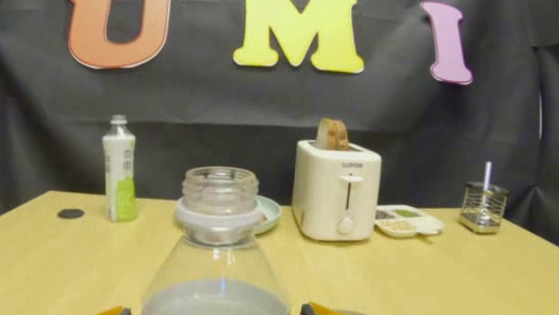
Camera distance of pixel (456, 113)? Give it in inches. 35
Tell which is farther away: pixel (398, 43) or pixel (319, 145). pixel (398, 43)
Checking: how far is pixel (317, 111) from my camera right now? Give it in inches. 33
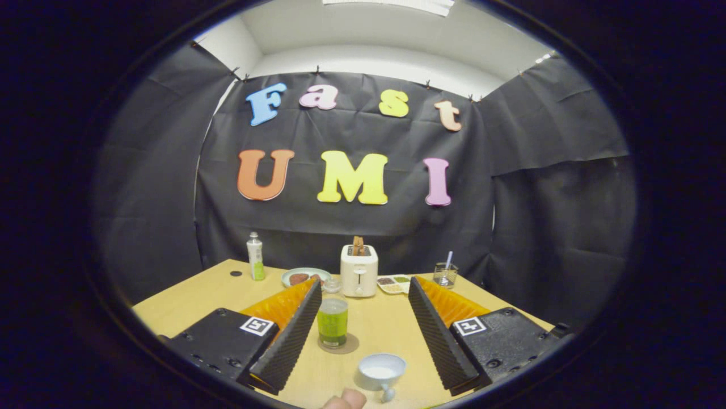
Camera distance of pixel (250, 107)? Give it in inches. 31
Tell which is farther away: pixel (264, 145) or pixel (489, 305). pixel (264, 145)
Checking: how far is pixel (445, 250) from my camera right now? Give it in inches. 37
